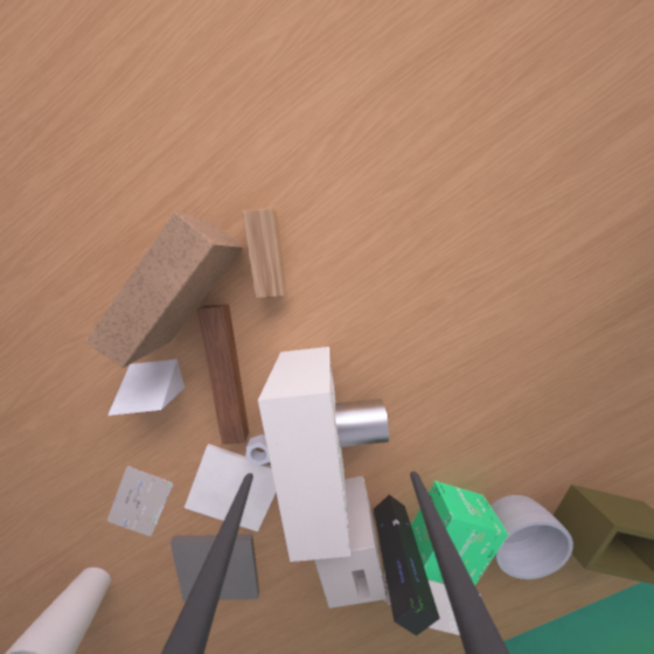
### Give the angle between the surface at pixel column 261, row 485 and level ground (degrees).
0°

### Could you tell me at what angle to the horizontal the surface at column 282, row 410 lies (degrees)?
0°

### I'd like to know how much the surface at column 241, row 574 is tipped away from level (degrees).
0°

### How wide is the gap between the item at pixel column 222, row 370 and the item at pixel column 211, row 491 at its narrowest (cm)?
2.0 centimetres

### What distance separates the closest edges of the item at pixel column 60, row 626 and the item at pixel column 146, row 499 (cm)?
7.8 centimetres

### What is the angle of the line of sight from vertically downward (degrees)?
15°

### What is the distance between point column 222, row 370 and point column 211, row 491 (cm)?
15.5 centimetres

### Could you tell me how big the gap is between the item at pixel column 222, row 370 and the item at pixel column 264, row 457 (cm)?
0.7 centimetres

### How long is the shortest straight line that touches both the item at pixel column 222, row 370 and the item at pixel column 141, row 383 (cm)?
3.6 centimetres

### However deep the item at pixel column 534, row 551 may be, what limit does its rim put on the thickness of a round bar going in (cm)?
7.1 centimetres

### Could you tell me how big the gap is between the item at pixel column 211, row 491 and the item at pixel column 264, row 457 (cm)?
0.6 centimetres

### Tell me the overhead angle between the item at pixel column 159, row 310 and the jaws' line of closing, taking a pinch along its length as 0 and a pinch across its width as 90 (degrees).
48°

